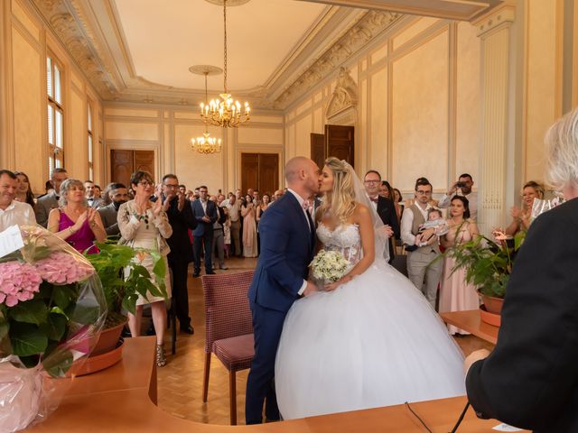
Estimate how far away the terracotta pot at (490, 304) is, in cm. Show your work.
Endpoints: (480, 296), (503, 300)
True span ≈ 11.1 cm
Apparent span = √((503 − 480)² + (300 − 296)²) = 23 px
Focal length ≈ 440 px
Depth = focal length × true span ÷ apparent span = 440 × 11.1 ÷ 23 = 212.3 cm
